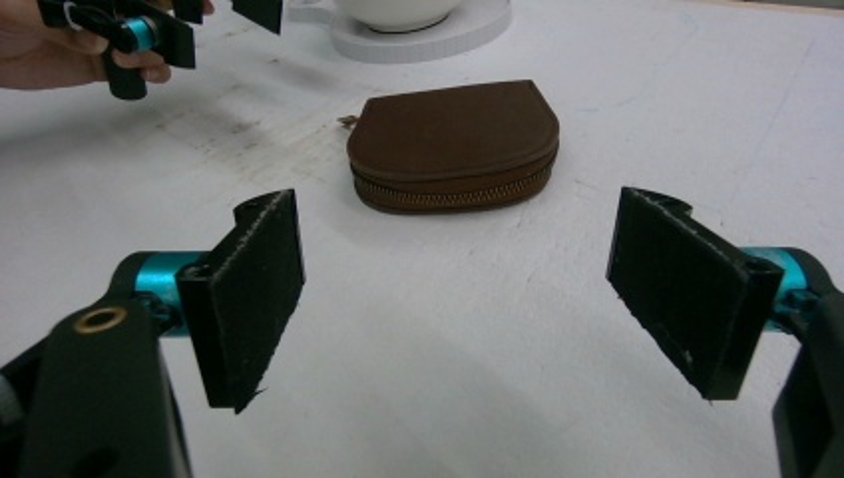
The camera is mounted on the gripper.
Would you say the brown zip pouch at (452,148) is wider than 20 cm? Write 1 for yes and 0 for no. 0
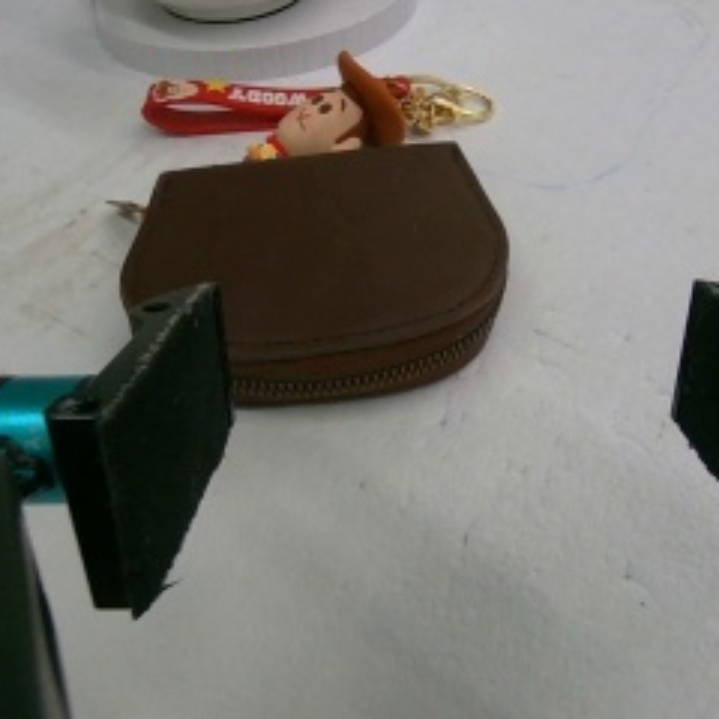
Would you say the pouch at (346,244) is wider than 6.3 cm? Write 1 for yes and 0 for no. 1
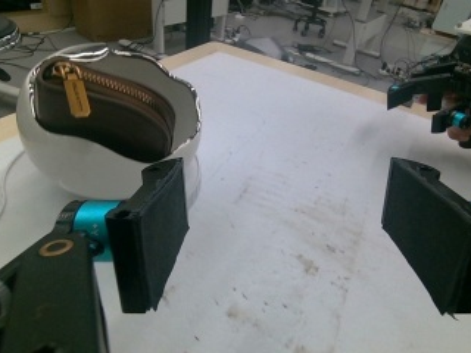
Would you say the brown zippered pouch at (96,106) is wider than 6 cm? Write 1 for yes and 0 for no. 0
